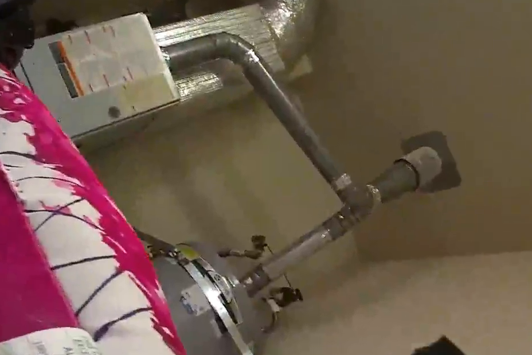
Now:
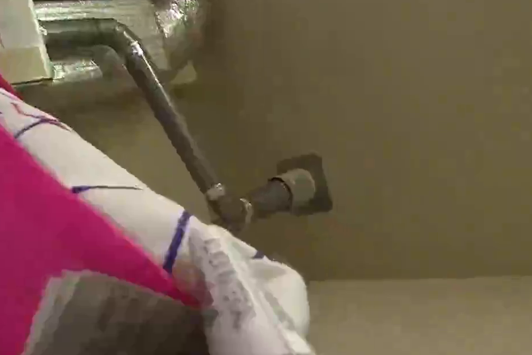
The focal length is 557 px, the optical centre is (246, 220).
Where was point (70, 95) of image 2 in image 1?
[195, 108]
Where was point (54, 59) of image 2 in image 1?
[178, 79]
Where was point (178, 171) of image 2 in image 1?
[303, 164]
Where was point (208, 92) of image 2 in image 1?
[325, 81]
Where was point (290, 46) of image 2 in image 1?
[401, 26]
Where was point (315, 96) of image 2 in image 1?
[431, 72]
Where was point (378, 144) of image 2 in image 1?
[502, 115]
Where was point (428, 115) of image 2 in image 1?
out of view
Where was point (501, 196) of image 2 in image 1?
out of view
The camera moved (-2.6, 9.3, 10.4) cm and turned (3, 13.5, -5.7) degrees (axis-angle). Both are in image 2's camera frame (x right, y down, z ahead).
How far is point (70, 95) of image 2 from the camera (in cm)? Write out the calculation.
In image 1: (195, 108)
Lens distortion: small
Without the rotation = (195, 108) rotated by (-3, -13.5, 5.7) degrees = (69, 122)
Disparity in y = 122 - 95 = 27 px
Pixels from centre = 122 - 220 = -98 px
Depth = (focal length * move down - pixels from centre * move ahead) / disparity = (557 * 9.3 - (-98) * 10.4) / 27 = (5180.1 - (-1019.2)) / 27 = 6199.3 / 27 = 229.6 cm
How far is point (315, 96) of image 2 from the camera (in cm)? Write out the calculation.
In image 1: (431, 72)
Lens distortion: small
Without the rotation = (431, 72) rotated by (-3, -13.5, 5.7) degrees = (304, 121)
Disparity in y = 121 - 96 = 25 px
Pixels from centre = 121 - 220 = -99 px
Depth = (focal length * move down - pixels from centre * move ahead) / disparity = (557 * 9.3 - (-99) * 10.4) / 25 = (5180.1 - (-1029.6)) / 25 = 6209.7 / 25 = 248.4 cm
